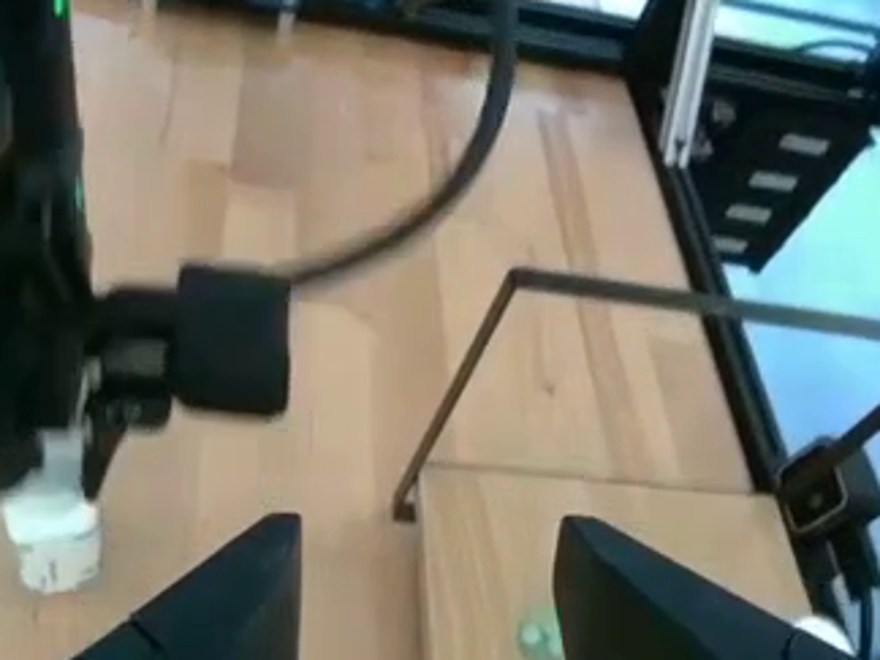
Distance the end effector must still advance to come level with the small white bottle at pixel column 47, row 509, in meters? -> The approach depth from the fingertips to the small white bottle at pixel column 47, row 509 is about 0.219 m.
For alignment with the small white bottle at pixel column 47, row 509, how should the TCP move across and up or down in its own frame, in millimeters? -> In the tool frame, pointing the fingers straight at the small white bottle at pixel column 47, row 509 calls for a shift of 133 mm left and 103 mm down.
